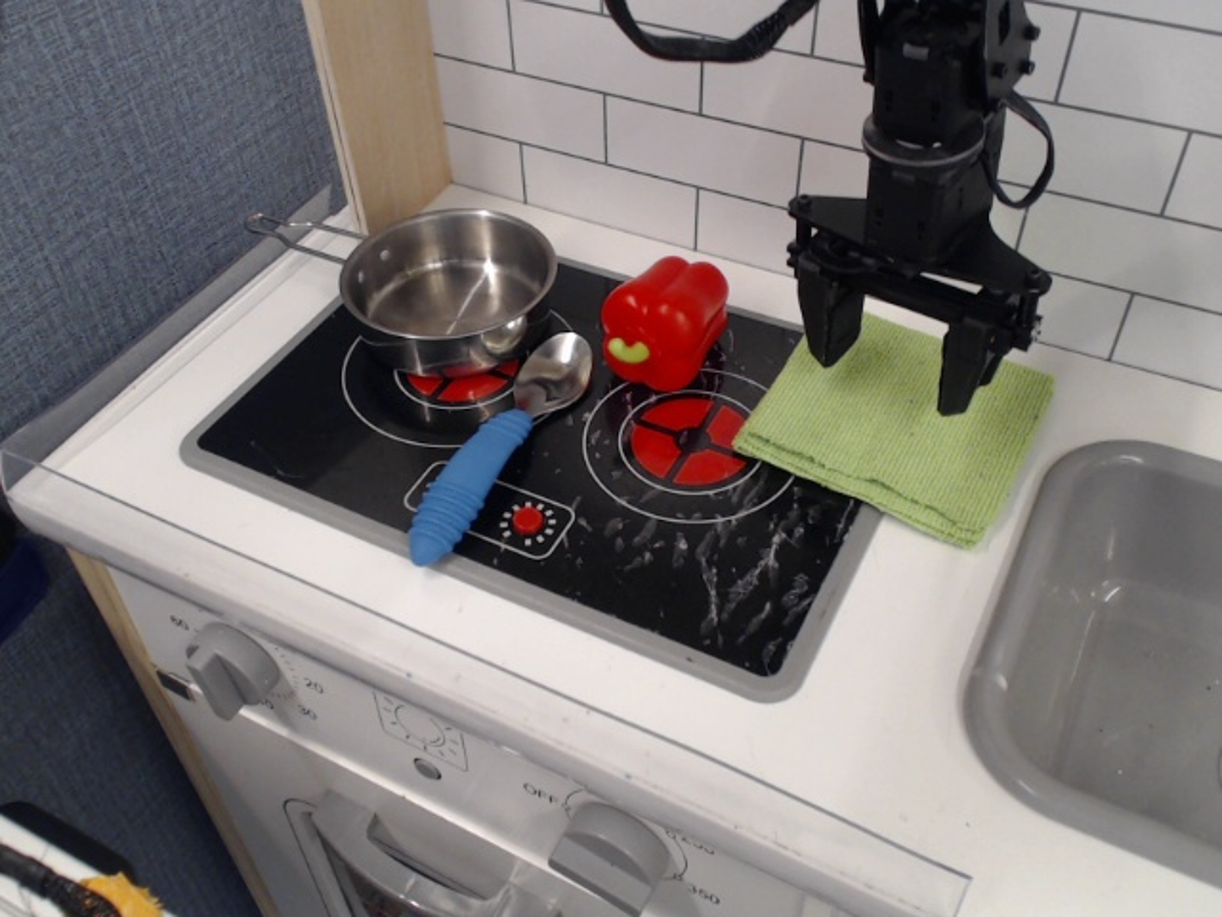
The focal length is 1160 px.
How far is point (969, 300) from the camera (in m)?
0.43
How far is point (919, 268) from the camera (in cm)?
41.7
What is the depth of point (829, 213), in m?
0.44
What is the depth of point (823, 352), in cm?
47.6
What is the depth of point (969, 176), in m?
0.41
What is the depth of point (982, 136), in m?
0.39
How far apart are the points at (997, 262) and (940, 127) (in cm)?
6.0
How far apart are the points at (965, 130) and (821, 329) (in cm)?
10.5
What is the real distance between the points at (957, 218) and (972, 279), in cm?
2.3
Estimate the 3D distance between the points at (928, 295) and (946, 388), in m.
0.04
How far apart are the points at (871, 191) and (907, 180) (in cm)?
1.6
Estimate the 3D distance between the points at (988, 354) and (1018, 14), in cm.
11.8
